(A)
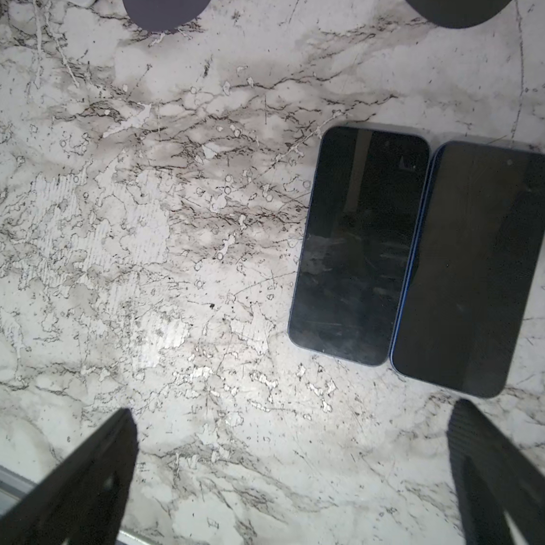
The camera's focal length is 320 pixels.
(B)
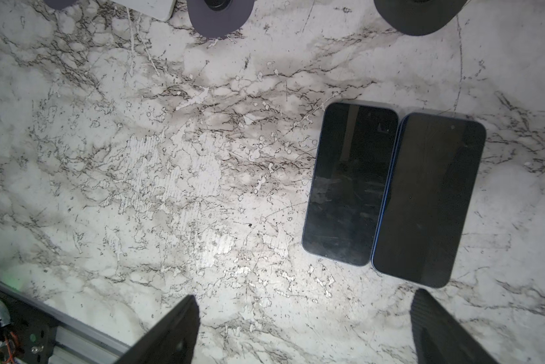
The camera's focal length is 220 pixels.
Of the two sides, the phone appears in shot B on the right.
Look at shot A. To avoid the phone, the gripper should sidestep left.
